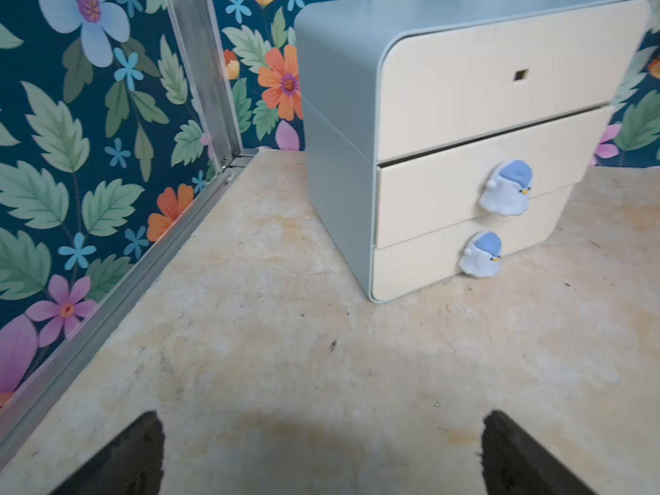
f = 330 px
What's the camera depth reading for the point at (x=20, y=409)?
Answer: 22.2 cm
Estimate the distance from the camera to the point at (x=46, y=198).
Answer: 26.5 cm
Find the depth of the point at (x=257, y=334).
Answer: 23.3 cm
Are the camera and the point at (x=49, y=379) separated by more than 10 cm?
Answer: yes
